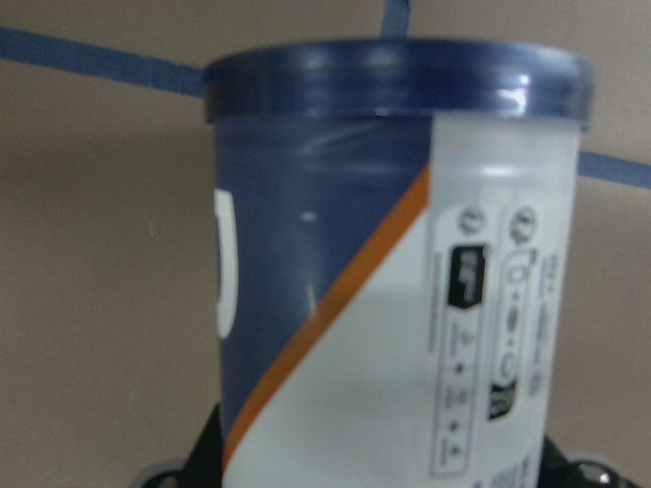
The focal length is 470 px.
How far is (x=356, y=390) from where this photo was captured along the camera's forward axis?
0.080m

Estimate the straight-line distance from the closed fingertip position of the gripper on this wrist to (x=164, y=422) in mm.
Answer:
70

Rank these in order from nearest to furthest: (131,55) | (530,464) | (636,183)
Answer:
(530,464), (131,55), (636,183)

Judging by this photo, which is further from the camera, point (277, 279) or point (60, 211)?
point (60, 211)

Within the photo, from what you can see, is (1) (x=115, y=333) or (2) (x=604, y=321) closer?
(1) (x=115, y=333)

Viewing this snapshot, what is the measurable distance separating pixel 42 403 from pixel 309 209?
135mm

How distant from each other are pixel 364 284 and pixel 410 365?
0.052 ft

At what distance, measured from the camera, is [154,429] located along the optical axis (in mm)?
166

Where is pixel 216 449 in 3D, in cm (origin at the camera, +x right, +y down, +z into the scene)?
(-2.8, 5.2, 11.9)

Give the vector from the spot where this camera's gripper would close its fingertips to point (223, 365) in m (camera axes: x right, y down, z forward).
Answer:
(-0.035, -0.032, -0.057)

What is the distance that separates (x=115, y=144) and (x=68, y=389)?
0.274ft

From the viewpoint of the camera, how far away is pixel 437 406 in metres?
0.081

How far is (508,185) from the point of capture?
0.085 meters

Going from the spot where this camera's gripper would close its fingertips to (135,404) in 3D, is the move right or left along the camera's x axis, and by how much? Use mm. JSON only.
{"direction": "left", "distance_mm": 78}

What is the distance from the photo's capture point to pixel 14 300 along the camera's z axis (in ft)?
0.500

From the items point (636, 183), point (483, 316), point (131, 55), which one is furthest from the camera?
point (636, 183)

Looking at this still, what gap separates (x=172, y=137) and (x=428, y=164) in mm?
109

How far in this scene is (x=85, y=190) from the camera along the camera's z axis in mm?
153

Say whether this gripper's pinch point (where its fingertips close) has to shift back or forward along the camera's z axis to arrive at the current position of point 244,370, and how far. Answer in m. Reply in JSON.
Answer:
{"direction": "back", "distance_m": 0.068}

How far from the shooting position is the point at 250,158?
0.083 metres

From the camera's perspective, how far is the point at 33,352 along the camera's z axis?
0.155 metres

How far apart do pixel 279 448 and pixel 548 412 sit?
0.505ft

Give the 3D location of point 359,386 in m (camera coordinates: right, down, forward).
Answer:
(0.006, 0.024, 0.080)

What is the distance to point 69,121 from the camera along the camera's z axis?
150mm

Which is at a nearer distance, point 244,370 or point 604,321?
point 244,370

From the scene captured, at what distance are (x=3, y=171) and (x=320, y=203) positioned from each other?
124mm

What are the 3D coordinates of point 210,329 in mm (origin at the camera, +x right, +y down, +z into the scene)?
(-41, 30, 166)
